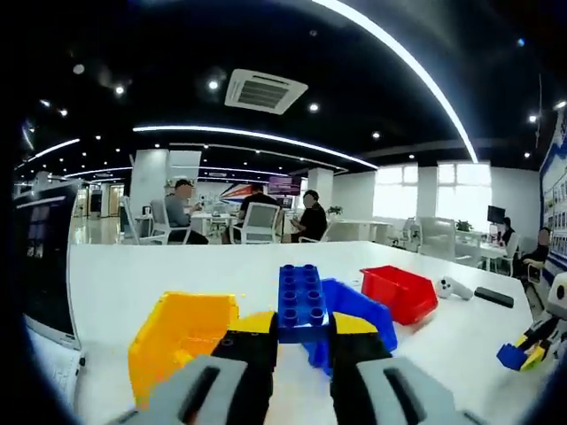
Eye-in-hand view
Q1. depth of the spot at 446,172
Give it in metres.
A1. 3.368

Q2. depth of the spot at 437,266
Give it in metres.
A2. 0.686

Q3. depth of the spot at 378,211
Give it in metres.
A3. 5.194

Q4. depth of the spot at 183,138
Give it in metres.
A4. 3.477

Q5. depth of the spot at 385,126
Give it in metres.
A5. 2.949

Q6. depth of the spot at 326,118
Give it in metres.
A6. 2.996

